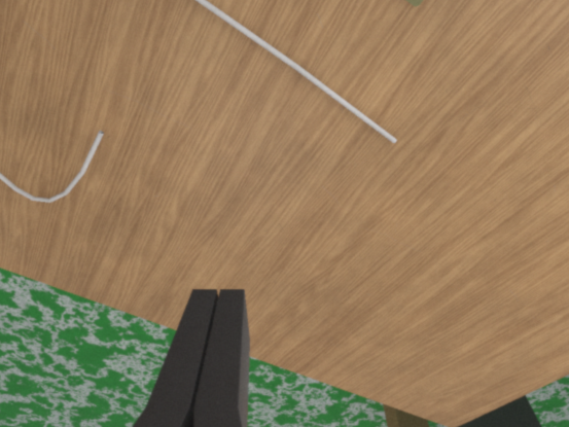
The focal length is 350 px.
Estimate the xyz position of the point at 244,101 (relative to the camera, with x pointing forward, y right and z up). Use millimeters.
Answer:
(245, -29, 80)

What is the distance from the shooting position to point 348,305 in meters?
0.38

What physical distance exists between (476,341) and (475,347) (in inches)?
0.50

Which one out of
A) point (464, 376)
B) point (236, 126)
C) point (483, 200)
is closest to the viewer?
point (236, 126)

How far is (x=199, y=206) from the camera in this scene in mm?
303

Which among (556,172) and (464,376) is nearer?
(556,172)

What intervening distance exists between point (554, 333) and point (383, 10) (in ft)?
1.33

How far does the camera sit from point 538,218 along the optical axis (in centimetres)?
30.1

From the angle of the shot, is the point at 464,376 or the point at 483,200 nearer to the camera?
the point at 483,200

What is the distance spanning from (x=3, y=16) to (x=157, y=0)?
101mm

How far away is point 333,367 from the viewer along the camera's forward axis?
45.4cm

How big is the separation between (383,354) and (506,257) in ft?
0.62

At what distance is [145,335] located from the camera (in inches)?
77.59

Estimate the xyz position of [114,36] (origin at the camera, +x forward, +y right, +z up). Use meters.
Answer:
(0.221, -0.110, 0.114)

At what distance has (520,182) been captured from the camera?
27.9cm

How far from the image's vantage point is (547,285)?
35.1 centimetres

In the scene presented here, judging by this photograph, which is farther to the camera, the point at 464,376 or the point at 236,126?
the point at 464,376

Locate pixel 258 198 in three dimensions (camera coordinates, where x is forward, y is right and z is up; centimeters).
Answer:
(29.6, -2.2, 1.3)

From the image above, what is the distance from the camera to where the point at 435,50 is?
0.22 m

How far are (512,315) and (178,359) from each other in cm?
41.6

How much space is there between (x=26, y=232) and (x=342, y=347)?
0.36 m

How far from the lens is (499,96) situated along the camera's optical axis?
0.780 ft

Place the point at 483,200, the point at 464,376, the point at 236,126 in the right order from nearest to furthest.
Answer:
the point at 236,126 → the point at 483,200 → the point at 464,376
